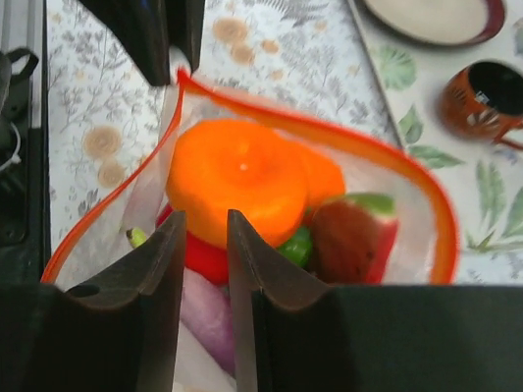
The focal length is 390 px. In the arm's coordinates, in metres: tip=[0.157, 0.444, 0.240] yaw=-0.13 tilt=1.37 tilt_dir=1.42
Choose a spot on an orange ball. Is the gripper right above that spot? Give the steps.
Orange ball: at (232, 164)
Going straight down, the gripper lands at: (196, 275)
Offset right in the image ~ 0.017 m
Offset up in the image ~ 0.048 m
Image right, in the arm's axes = (cos(yaw), sin(yaw)) = (cos(-0.13), sin(-0.13)) = (0.992, -0.130)
Image up, in the arm's axes = (-sin(yaw), cos(yaw)) = (0.130, 0.992)
Move = offset right * image right + offset up * image up = 0.017 * (0.992, -0.130) + 0.048 * (0.130, 0.992) = (0.023, 0.045) m
Target = tip + move = (0.157, 0.444) + (0.023, 0.045) = (0.180, 0.489) m
Length of the move = sqrt(0.023**2 + 0.045**2) = 0.051 m
Lined up (within 0.02 m)? 0.051 >= 0.02, so no
